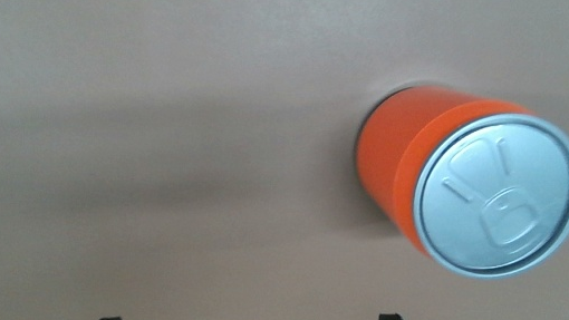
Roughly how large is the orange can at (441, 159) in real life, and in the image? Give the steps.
Real size ≈ 25.3 cm
Opposite edges: (370, 115), (566, 237)
Size in pixels = sqrt((566 - 370)^2 + (237 - 115)^2) = 231 px
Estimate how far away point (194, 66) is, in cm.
55.8
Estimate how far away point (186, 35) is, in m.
0.547
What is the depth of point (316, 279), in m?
0.650
